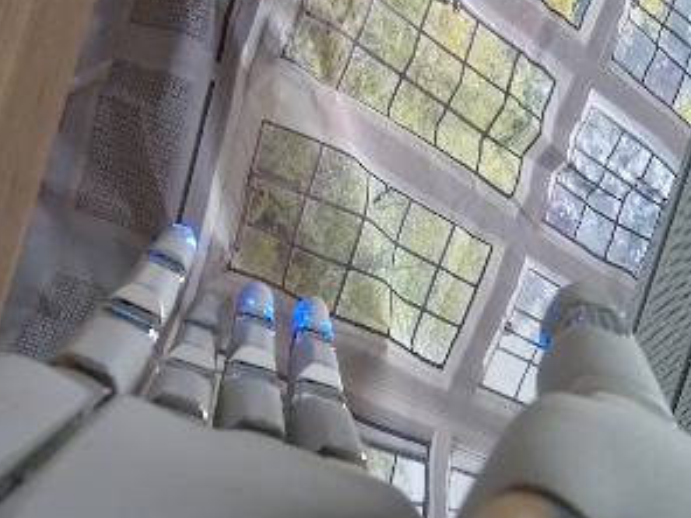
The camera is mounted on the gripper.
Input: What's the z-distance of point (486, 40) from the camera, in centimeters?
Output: 67.6
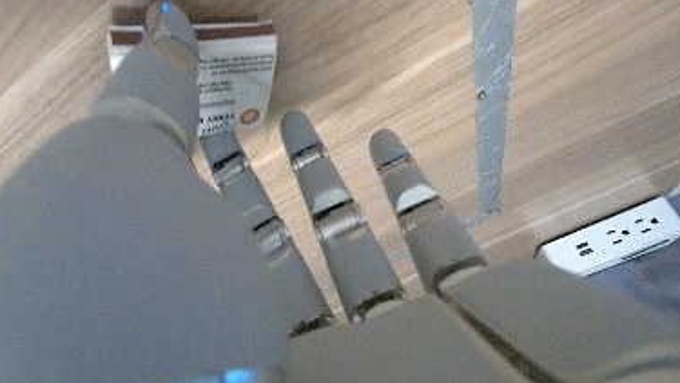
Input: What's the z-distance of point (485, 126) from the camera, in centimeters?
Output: 27.8
